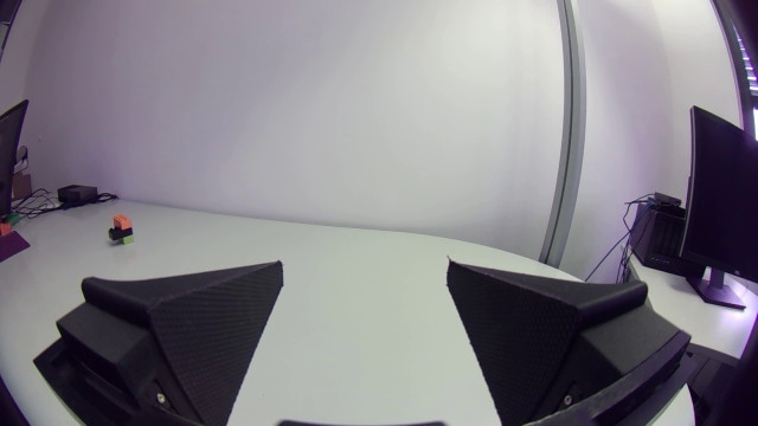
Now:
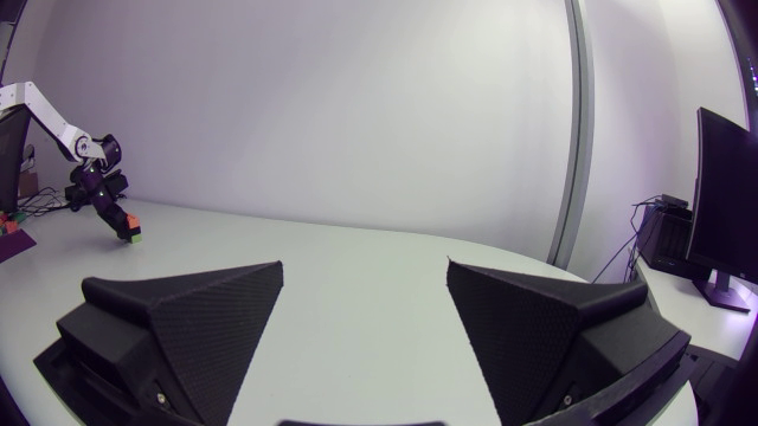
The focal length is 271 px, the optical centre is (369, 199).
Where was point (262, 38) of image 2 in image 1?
[253, 38]
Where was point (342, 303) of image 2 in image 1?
[334, 303]
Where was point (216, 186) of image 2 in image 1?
[207, 186]
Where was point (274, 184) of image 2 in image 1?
[265, 184]
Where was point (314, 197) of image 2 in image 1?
[305, 197]
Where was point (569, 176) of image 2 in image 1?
[560, 175]
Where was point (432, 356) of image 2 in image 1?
[424, 356]
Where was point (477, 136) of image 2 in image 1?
[468, 136]
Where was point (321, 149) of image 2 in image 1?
[312, 149]
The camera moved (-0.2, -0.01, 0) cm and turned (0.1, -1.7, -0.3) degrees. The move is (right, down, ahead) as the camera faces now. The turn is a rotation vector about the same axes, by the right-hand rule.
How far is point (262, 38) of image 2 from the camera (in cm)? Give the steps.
Same point in image 1: (253, 38)
Lens distortion: too large to triangulate
Depth ≈ 68.1 cm
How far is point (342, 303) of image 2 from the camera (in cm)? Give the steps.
Same point in image 1: (334, 303)
Lens distortion: small
Corrected for the turn = (334, 303) rotated by (-0.1, 1.7, 0.3) degrees = (342, 303)
Disparity in x = 342 - 342 = 0 px, too small to triangulate
Depth ≈ 40.3 cm
